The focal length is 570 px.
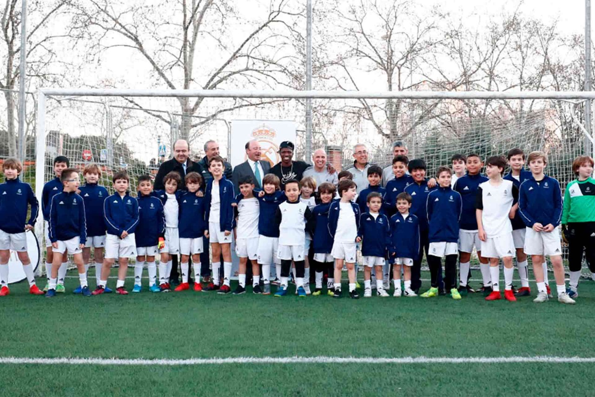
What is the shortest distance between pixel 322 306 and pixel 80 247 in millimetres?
3241

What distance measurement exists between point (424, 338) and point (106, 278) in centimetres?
448

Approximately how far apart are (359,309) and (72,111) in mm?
6453

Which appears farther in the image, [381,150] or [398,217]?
[381,150]

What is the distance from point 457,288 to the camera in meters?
7.68

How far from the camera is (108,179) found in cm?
977

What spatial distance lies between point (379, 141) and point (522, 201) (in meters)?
3.61

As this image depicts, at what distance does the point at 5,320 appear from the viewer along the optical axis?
5484 mm

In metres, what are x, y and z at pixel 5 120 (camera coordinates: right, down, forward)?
(-7.80, -2.09, 15.23)

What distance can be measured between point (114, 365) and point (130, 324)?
1.41 m

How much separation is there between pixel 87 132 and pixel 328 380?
7763 millimetres

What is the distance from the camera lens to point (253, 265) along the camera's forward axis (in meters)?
7.54

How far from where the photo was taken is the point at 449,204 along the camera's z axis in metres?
6.93

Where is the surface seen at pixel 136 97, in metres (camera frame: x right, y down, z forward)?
(-2.66, -1.67, 9.41)

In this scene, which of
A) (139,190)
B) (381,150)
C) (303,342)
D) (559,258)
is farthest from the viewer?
(381,150)

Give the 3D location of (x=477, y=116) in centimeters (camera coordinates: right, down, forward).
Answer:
(338, -154, 1073)

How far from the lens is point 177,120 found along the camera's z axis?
401 inches

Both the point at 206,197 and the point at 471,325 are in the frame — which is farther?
the point at 206,197

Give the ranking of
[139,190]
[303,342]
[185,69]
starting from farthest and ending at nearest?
[185,69] → [139,190] → [303,342]

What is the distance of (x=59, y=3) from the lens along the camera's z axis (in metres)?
17.9

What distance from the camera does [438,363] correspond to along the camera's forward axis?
3926 mm

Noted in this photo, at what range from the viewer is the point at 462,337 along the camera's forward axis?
4.72 meters

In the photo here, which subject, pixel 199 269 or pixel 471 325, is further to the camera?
pixel 199 269
